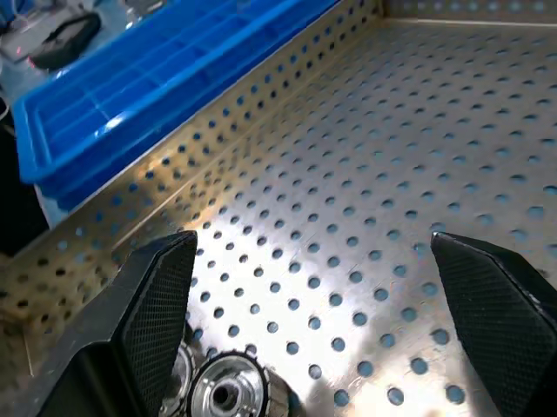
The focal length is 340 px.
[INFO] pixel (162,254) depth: 79 mm
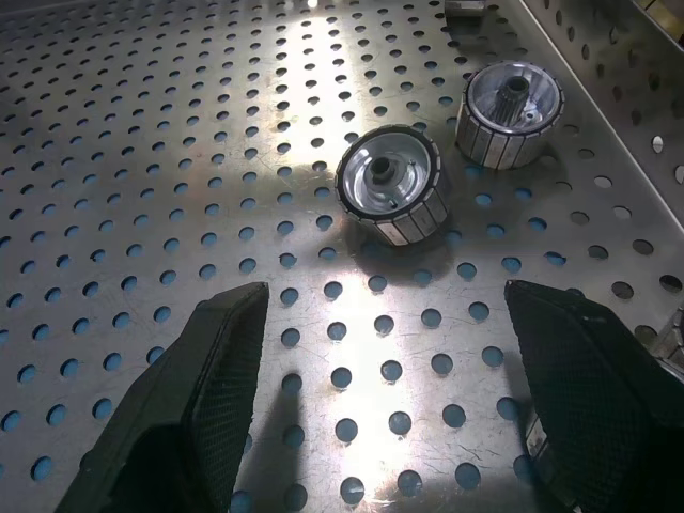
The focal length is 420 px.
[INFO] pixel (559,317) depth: 80 mm
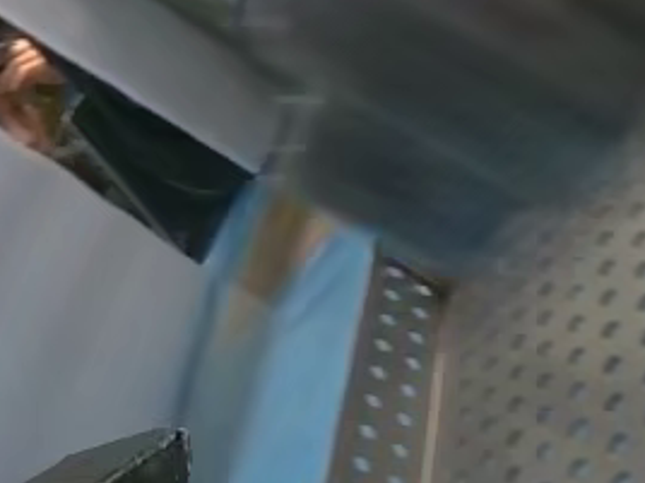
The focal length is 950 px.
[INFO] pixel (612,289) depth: 294 mm
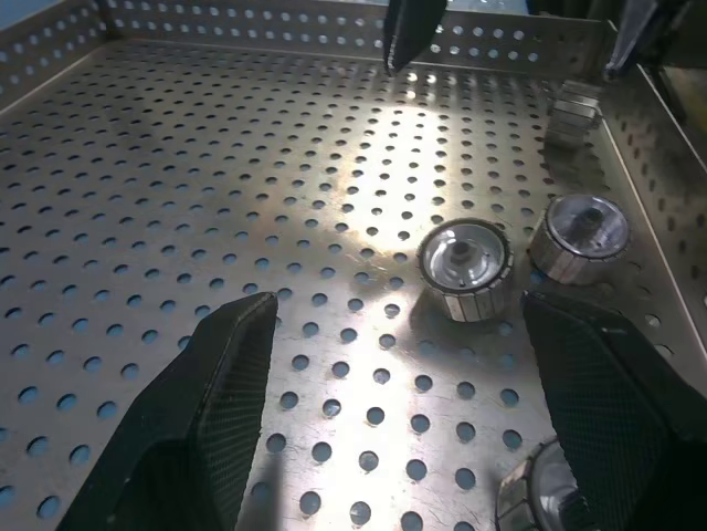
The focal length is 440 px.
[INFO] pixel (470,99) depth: 304 mm
